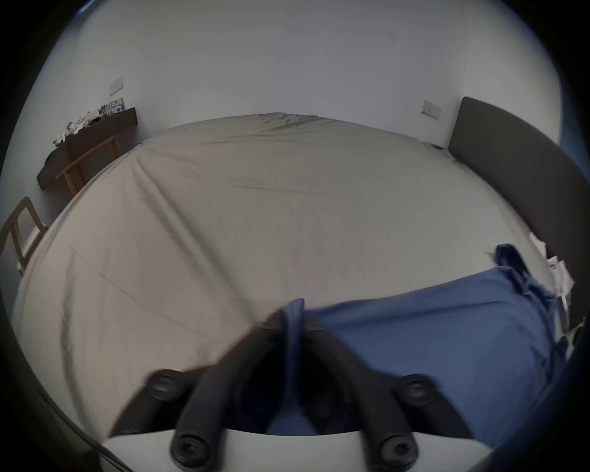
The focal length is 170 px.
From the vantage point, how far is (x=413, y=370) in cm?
9.5

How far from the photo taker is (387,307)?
0.135 meters

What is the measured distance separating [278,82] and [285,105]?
14.4 cm

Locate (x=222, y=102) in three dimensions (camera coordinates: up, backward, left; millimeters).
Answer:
(775, -751, 421)

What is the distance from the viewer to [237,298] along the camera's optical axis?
0.129 m

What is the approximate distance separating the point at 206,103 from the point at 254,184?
3.182ft

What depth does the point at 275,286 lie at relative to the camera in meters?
0.140

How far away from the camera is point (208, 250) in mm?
159

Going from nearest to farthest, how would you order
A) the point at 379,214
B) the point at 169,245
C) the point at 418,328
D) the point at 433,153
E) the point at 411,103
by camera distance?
1. the point at 418,328
2. the point at 169,245
3. the point at 379,214
4. the point at 433,153
5. the point at 411,103

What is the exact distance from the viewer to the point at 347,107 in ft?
2.656

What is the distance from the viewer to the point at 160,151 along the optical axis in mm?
409

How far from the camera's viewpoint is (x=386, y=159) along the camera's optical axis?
1.341 feet

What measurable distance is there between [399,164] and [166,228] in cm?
52.5

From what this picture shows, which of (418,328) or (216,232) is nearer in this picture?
(418,328)

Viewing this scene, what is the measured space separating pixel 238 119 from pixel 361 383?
96.3 cm

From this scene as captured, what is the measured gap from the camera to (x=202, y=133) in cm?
53.5

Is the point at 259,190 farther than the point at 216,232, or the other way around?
the point at 259,190

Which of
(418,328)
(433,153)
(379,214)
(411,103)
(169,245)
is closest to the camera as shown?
(418,328)

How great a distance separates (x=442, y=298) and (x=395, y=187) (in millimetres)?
219

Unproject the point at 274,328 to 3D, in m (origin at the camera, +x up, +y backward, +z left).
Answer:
(-0.050, -0.087, 0.012)

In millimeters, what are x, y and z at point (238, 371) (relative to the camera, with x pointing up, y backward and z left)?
(-50, -51, 21)

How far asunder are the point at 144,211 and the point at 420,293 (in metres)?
0.367

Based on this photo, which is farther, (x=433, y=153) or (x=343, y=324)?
(x=433, y=153)
